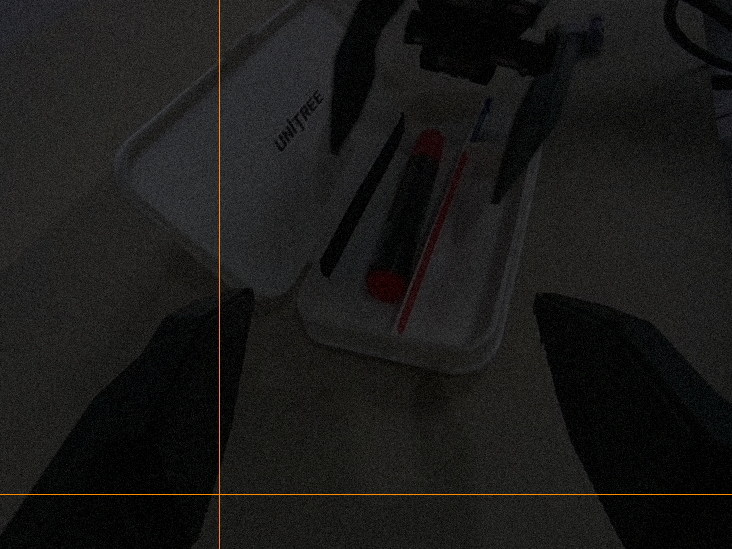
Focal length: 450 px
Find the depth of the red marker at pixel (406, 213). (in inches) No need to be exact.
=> 9
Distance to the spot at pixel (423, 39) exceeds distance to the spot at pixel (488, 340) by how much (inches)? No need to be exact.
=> 2
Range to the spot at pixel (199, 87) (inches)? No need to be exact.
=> 7
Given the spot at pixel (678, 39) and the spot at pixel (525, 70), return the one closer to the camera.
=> spot at pixel (525, 70)
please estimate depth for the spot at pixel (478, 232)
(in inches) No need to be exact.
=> 9
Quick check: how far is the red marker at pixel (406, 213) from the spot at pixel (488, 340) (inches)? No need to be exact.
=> 3
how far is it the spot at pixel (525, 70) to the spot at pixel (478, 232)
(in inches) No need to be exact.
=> 3
